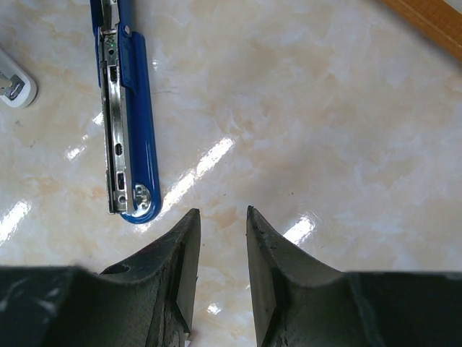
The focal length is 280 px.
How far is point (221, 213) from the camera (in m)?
0.230
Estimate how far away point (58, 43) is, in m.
0.237
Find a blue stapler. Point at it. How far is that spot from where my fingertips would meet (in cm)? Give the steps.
Where the fingertips would meet: at (223, 214), depth ≈ 14.9 cm
Blue stapler: at (132, 173), depth ≈ 21.6 cm
Forward = object depth - fingertip depth = 21.6 - 14.9 = 6.7 cm
Right of the fingertips ≈ -7.2 cm
Down from the fingertips ≈ -2.2 cm
Straight-line distance = √(forward² + right² + down²) = √(6.7² + (-7.2)² + (-2.2)²) = 10.1 cm
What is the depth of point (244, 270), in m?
0.231
